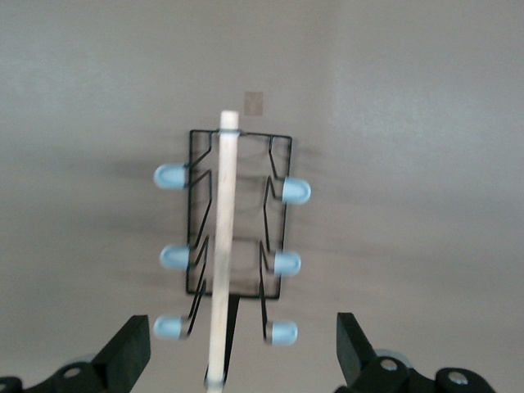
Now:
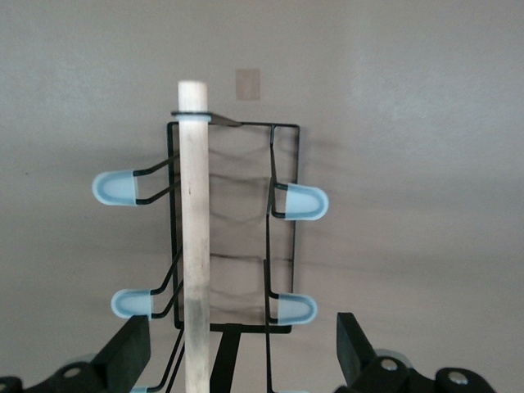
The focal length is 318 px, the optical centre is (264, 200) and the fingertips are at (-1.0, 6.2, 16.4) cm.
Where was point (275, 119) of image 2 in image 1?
[273, 131]
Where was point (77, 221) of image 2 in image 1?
[111, 205]
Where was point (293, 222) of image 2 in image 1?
[284, 212]
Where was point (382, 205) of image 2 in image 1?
[353, 201]
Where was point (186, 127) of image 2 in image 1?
[225, 138]
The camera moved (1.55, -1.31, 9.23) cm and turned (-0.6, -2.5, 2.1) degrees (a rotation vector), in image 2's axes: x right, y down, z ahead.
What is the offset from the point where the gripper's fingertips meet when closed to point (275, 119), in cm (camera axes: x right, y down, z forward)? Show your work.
Match in image 1: (273, 131)
Lens distortion: small
Corrected for the turn = (273, 131) rotated by (0.6, 2.5, -2.1) degrees = (284, 127)
Disparity in x = 284 - 275 = 9 px, too small to triangulate
Depth ≈ 31.6 cm
Right of the camera = (x - centre x) · depth / focal length = (275 - 264) · 31.6 / 318 = 1.1 cm
Down from the camera = (y - centre y) · depth / focal length = (119 - 200) · 31.6 / 318 = -8.0 cm
From the fingertips = (right, down, depth) - fingertips = (1.1, -8.0, 31.6) - (-1.0, 6.2, 16.4) = (2.1, -14.2, 15.2) cm
Between the fingers? no
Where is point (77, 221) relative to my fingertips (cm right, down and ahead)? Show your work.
Match in image 1: (111, 205)
Lens distortion: small
Corrected for the turn = (111, 205) rotated by (0.6, 2.5, -2.1) degrees = (128, 207)
Disparity in x = 128 - 77 = 51 px
Pixels from centre = 128 - 264 = -136 px
Depth = (focal length · move right - pixels from centre · move ahead) / disparity = (318 · 1.55 - (-136) · 9.23) / 51 = (492.9 - (-1255.28)) / 51 = 1748.18 / 51 = 34.3 cm
Right of the camera ≈ -20.4 cm
Down from the camera ≈ 2.3 cm
From the fingertips = (right, down, depth) - fingertips = (-20.4, 2.3, 34.3) - (-1.0, 6.2, 16.4) = (-19.4, -3.9, 17.9) cm
Between the fingers? no
